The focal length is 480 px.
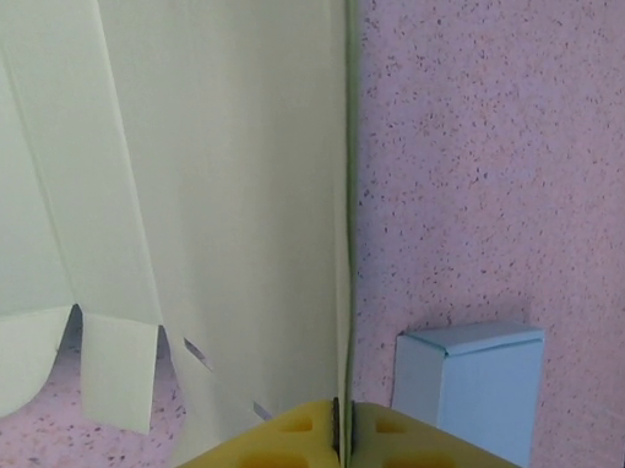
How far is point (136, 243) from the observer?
224mm

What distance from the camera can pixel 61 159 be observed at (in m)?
0.212

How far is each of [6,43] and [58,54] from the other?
1.9cm

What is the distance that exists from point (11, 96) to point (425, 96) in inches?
8.88

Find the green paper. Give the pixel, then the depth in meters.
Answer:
[191, 159], 0.178 meters

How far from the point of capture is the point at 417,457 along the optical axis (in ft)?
0.221

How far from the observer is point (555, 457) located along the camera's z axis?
0.438m

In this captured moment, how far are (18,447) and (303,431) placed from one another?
20.5 centimetres

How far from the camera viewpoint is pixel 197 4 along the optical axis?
0.147 meters

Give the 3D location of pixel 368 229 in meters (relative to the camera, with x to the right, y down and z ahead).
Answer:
(0.035, -0.003, 0.299)

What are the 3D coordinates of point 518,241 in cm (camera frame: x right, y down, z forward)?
(16.4, 0.6, 37.2)

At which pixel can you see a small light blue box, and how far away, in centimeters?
[473,386], 30.3 centimeters

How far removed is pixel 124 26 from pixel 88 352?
0.139 meters

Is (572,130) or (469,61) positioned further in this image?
(572,130)

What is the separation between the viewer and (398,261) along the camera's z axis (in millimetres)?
315

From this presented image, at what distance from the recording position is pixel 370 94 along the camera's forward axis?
11.39 inches

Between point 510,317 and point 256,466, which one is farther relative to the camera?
point 510,317

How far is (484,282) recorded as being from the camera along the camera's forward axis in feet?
1.173

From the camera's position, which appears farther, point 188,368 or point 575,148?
point 575,148
